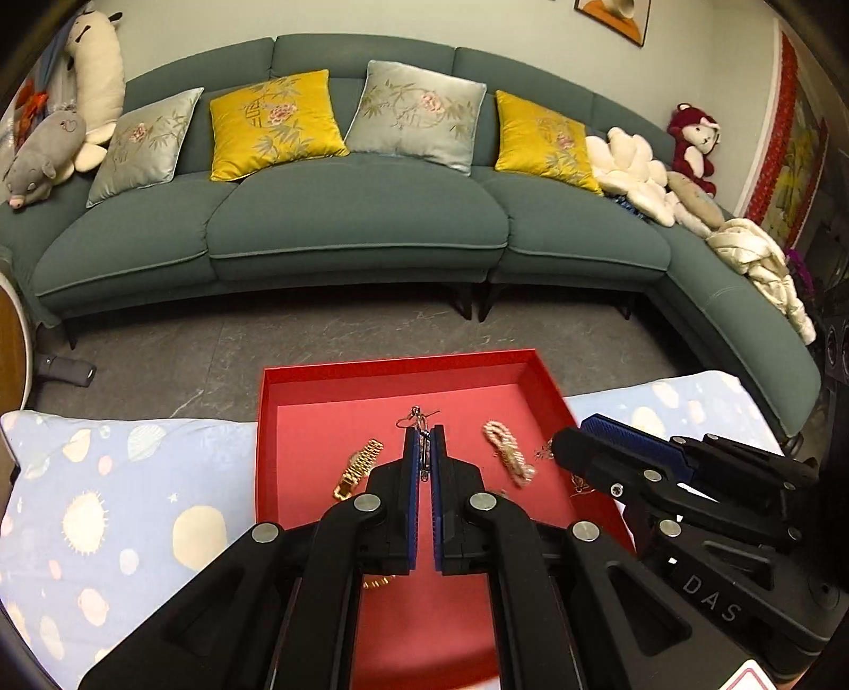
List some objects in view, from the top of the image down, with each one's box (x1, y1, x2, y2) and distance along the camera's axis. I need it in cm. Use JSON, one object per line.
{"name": "light gray floral cushion", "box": [345, 61, 486, 175], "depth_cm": 80.7}
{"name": "yellow cushion", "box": [210, 70, 349, 181], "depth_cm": 69.2}
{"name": "yellow cushion", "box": [495, 90, 603, 195], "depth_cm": 91.4}
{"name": "red box", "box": [256, 350, 631, 690], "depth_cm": 16.2}

